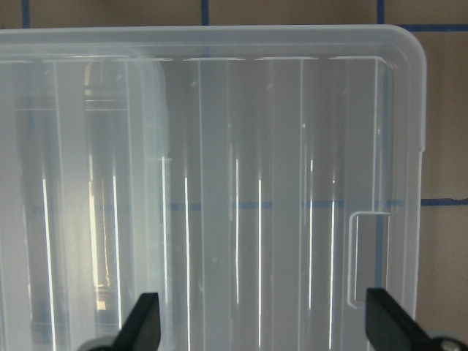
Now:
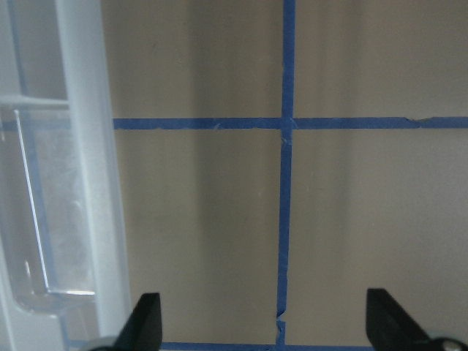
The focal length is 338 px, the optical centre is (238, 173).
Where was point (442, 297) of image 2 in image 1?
out of view
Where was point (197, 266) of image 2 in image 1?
[318, 301]
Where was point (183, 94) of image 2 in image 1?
[315, 186]
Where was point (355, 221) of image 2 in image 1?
[424, 266]
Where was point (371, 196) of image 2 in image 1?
[434, 248]
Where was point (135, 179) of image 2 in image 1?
[280, 240]
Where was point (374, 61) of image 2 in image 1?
[430, 165]
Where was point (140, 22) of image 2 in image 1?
[291, 143]
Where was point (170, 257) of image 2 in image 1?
[299, 295]
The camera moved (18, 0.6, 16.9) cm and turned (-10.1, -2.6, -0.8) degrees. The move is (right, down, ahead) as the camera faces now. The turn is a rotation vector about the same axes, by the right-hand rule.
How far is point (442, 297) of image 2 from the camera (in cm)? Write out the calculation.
Match in image 1: out of view, so can't triangulate
Depth ≈ 34.0 cm
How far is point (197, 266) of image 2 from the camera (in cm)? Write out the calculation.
Match in image 1: (318, 301)
Lens distortion: small
Corrected for the turn = (318, 301) rotated by (10.1, 2.6, 0.8) degrees = (329, 239)
Parallax in x = 329 - 197 = 132 px
Pixels from centre = 329 - 238 = 91 px
Depth = (focal length * move right - pixels from centre * move ahead) / parallax = (338 * 18 - 91 * 16.9) / 132 = (6084 - 1537.9) / 132 = 4546.1 / 132 = 34.4 cm
